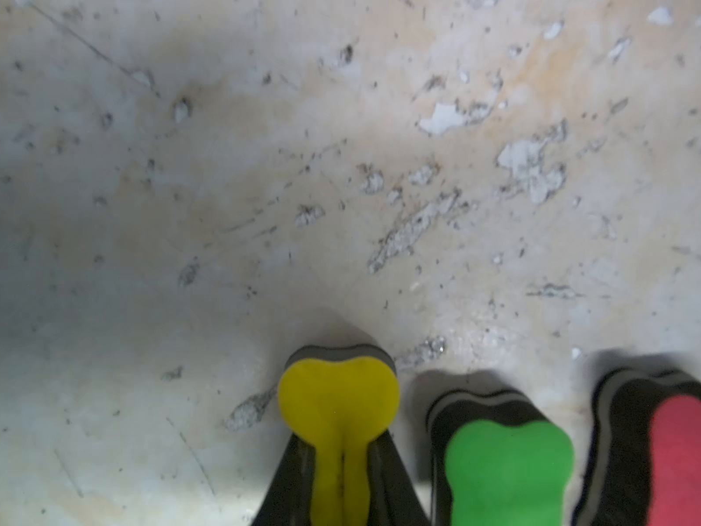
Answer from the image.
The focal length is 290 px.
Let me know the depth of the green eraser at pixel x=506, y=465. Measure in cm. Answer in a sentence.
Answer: The depth of the green eraser at pixel x=506, y=465 is 8.7 centimetres.
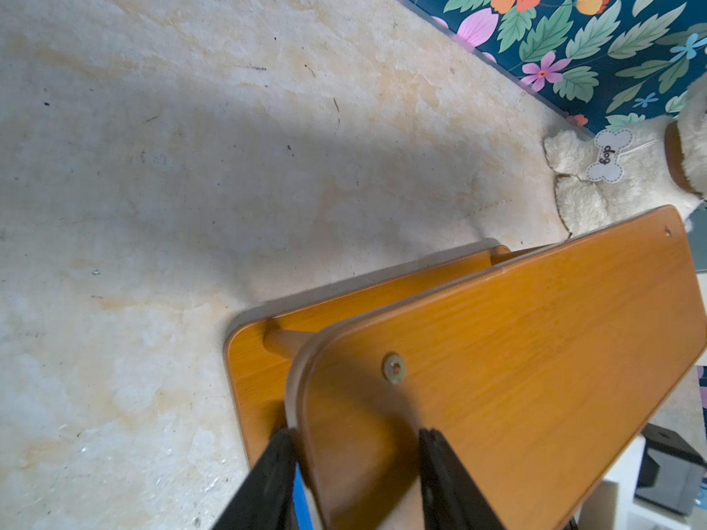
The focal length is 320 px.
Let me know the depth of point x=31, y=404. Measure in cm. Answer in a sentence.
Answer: The depth of point x=31, y=404 is 16.4 centimetres.
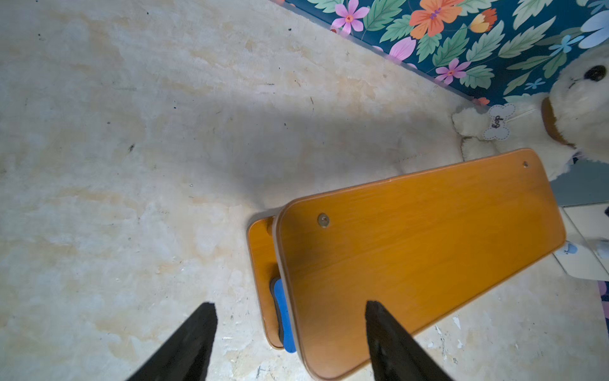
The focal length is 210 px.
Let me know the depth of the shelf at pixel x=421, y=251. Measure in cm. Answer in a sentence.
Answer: The depth of the shelf at pixel x=421, y=251 is 15.9 centimetres.
